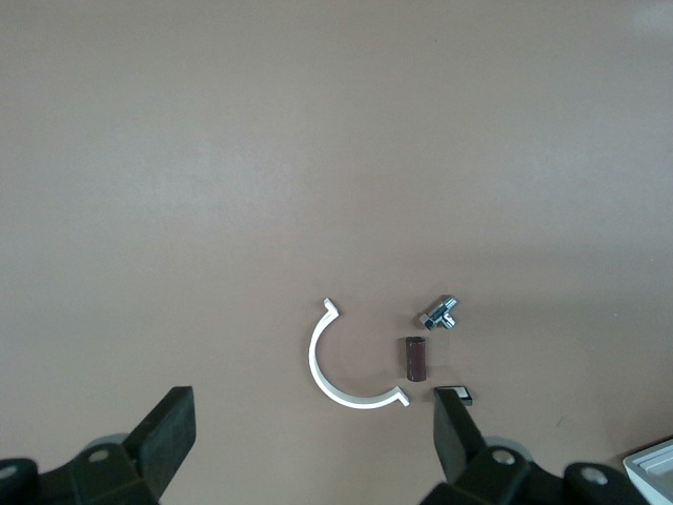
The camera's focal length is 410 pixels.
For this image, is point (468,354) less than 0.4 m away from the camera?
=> no
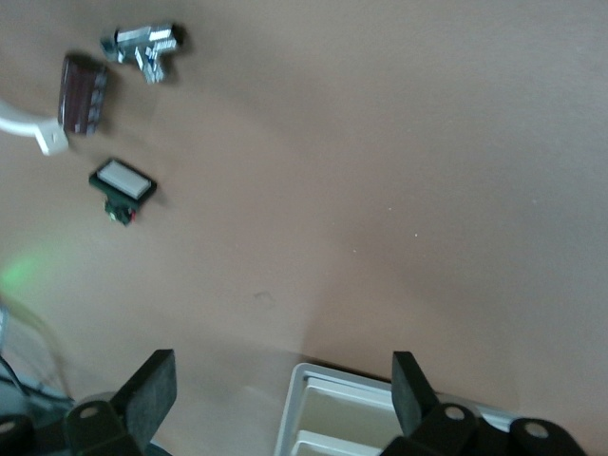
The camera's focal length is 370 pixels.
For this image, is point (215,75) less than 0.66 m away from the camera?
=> yes
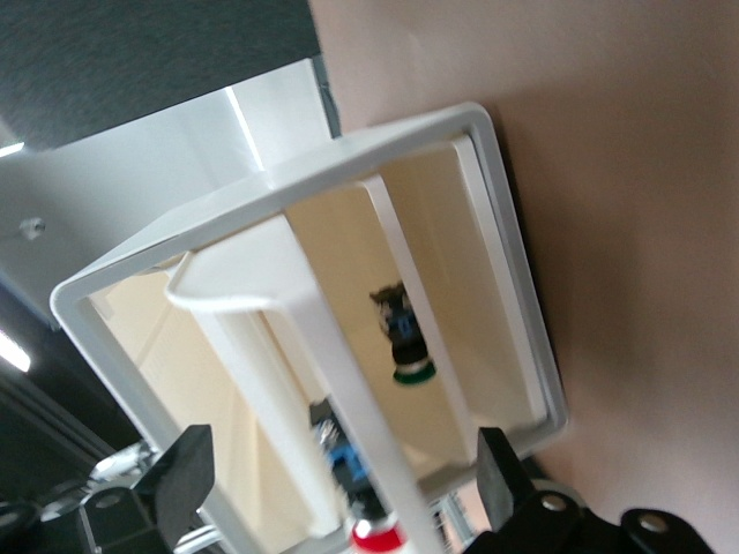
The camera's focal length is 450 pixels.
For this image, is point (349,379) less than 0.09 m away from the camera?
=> no
